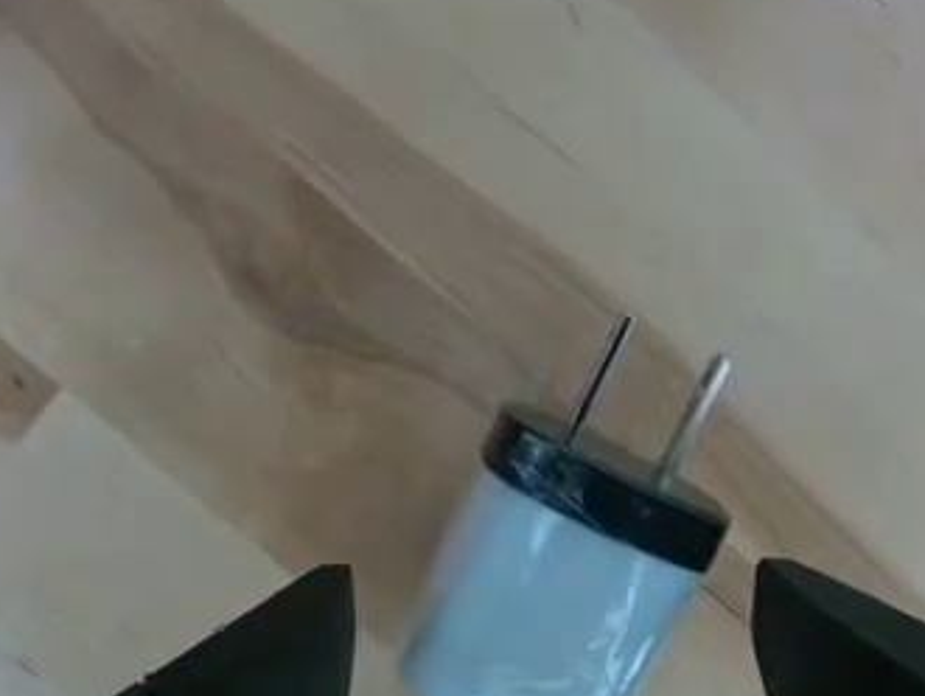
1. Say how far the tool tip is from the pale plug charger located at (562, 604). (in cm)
0.5 cm.
